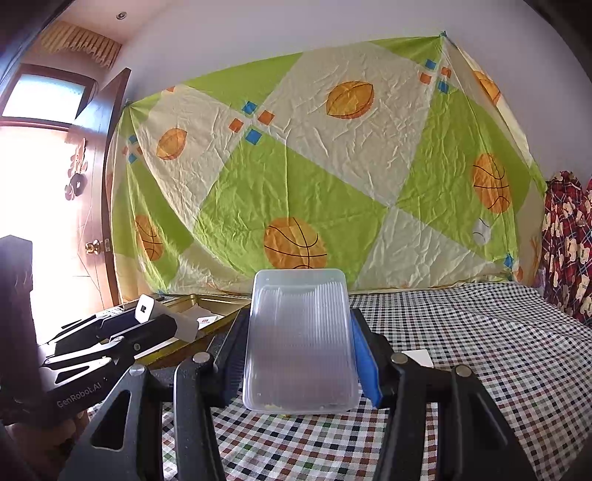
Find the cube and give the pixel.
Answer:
[418, 358]

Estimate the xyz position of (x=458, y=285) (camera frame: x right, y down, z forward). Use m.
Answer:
(0.396, 0.077, 0.461)

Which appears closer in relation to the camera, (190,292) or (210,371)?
(210,371)

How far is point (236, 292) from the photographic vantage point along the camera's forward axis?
638 mm

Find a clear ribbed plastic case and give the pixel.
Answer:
(300, 340)

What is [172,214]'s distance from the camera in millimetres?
643

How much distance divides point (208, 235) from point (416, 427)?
64.1 centimetres

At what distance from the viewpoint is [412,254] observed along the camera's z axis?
19.18 inches

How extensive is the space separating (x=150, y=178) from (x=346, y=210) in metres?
0.668

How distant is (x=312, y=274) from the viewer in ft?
0.403

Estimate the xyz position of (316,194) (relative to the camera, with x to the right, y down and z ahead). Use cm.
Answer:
(4.3, -14.3, 52.2)

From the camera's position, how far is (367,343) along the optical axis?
8.7 cm

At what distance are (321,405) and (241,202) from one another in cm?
54.4

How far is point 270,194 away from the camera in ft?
1.792

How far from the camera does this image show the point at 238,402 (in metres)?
0.202

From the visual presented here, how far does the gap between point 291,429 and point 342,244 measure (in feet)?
1.373

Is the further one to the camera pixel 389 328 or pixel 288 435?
pixel 389 328

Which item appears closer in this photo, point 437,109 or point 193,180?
point 437,109

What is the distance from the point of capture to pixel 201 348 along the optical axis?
10.99 inches
